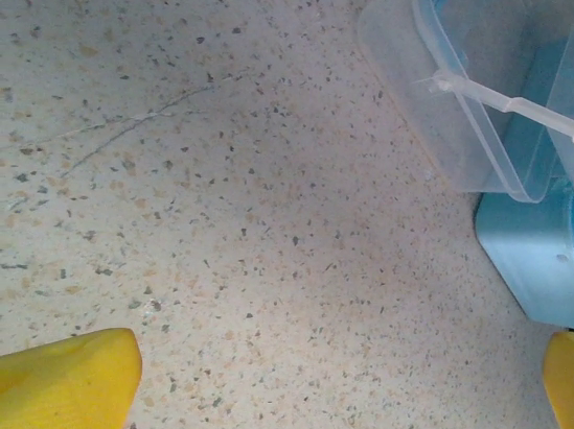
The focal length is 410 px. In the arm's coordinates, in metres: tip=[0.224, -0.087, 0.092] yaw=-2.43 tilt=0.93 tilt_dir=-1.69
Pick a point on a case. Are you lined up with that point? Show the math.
Case: at (538, 257)
Where the gripper would land, going straight down: (183, 309)
Error right in the image ≈ 0.227 m
Error up in the image ≈ 0.017 m
Image right, in the arm's axes = (cos(yaw), sin(yaw)) = (cos(-2.43), sin(-2.43)) = (-0.757, -0.653)
Image up, in the arm's axes = (-sin(yaw), cos(yaw)) = (0.653, -0.757)
Move = error right × image right + error up × image up = 0.227 × (-0.757, -0.653) + 0.017 × (0.653, -0.757) = (-0.161, -0.161) m
Goal = tip + move = (0.224, -0.087) + (-0.161, -0.161) = (0.063, -0.248) m
Length of the move = √((-0.161)² + (-0.161)²) = 0.228 m
Lined up (within 0.02 m)? 0.228 ≥ 0.02, so no
